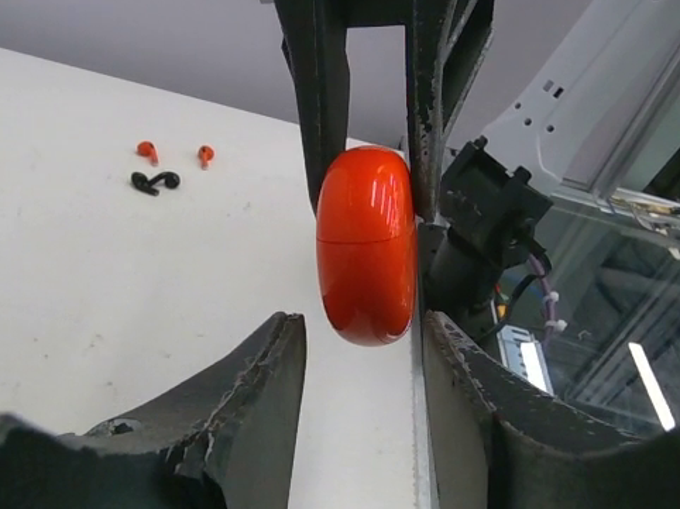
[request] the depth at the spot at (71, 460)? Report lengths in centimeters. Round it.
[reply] 4cm.
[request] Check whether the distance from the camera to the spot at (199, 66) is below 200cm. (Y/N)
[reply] Y.
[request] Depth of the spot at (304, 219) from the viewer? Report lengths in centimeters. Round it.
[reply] 56cm.
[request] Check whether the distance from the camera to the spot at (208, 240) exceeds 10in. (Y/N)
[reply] Y.
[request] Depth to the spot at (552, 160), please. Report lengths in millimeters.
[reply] 409mm.
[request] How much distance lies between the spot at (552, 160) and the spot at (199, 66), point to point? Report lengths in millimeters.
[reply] 495mm.
